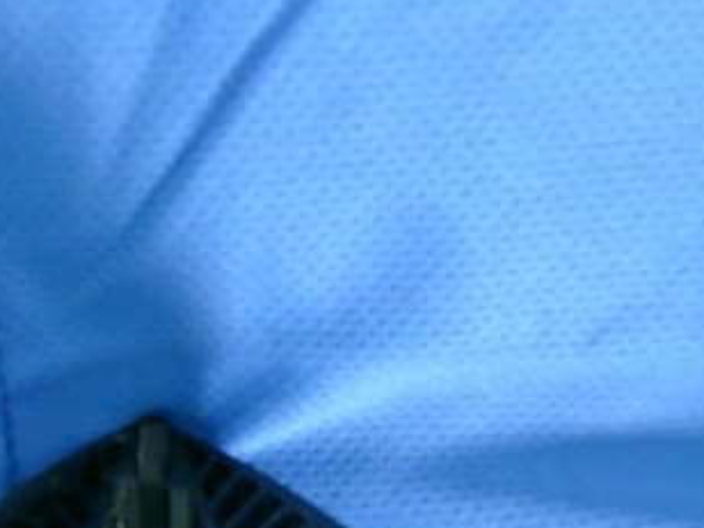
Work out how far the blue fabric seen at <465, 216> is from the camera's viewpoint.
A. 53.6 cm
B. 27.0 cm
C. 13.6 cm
C
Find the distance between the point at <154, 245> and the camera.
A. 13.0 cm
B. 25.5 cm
A
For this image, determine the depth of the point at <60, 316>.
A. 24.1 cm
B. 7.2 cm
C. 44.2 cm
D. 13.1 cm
D
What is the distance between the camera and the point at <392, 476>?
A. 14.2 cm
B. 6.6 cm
A
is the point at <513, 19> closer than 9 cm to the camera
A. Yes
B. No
B
